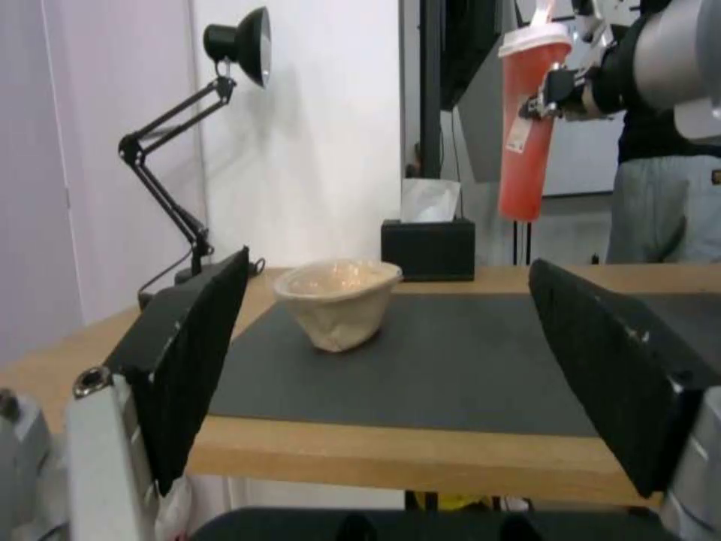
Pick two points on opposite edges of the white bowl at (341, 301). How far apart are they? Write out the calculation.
True span ≈ 13.1 cm
Edges: (295, 317), (394, 284)
Apparent span = √((394 − 295)² + (317 − 284)²) = 104 px
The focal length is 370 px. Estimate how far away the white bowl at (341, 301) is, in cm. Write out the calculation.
Distance from the camera = focal length × true span ÷ apparent span = 370 × 13.1 ÷ 104 = 46.6 cm
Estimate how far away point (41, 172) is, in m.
0.918
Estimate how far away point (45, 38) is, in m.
0.936
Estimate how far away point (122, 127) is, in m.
0.965
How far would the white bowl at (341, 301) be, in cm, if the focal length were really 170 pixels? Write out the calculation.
Distance from the camera = focal length × true span ÷ apparent span = 170 × 13.1 ÷ 104 = 21.4 cm
